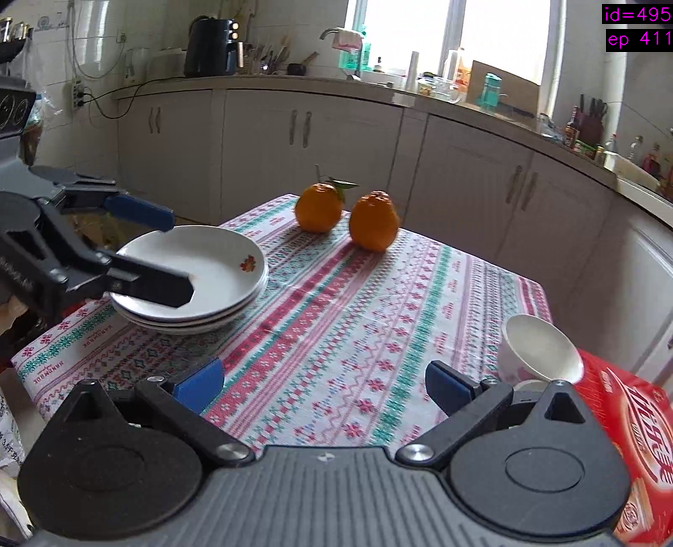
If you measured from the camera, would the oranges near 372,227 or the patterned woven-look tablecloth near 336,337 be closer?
the patterned woven-look tablecloth
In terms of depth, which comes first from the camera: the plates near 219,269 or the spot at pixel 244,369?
the spot at pixel 244,369
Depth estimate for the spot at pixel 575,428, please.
5.2 centimetres
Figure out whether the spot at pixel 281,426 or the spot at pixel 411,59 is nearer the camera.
the spot at pixel 281,426
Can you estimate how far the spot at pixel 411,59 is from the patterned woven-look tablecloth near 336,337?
141.8 centimetres
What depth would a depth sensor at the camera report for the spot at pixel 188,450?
5.4 centimetres
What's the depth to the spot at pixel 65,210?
14.3 centimetres
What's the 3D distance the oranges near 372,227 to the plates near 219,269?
23.1 centimetres
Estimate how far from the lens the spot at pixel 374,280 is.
42.9 centimetres
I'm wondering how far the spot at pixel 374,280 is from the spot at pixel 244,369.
22.8 centimetres
